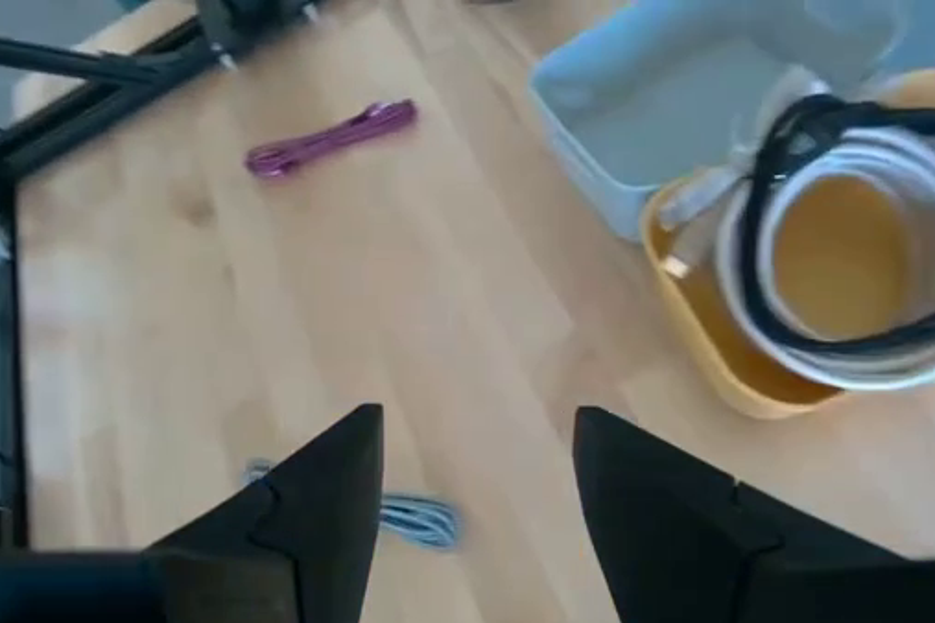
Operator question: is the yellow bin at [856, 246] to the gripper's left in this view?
no
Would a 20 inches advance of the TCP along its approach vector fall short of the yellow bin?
no
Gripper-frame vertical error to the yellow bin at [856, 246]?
1.0 inches down
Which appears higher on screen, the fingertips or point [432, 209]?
point [432, 209]
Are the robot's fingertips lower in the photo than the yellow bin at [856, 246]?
yes
